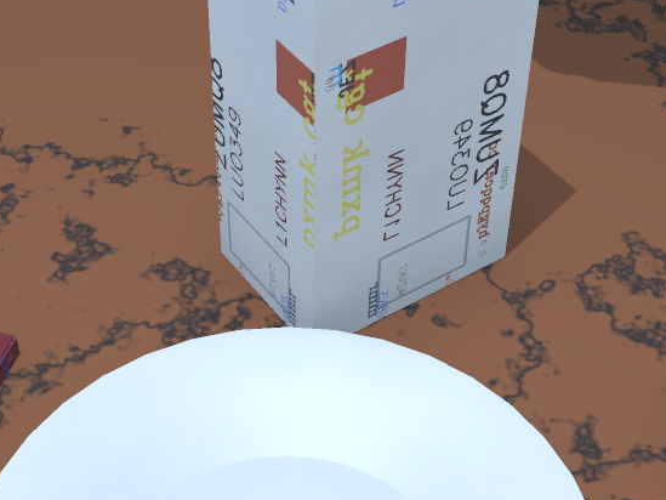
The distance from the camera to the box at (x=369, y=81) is 0.482m.
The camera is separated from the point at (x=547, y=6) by 0.722m.
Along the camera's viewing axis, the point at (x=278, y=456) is 0.517m out.
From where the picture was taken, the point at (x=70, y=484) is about 0.494m away.
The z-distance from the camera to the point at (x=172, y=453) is 0.512m.
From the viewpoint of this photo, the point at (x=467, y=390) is 0.516m away.
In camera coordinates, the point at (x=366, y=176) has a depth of 0.511m.
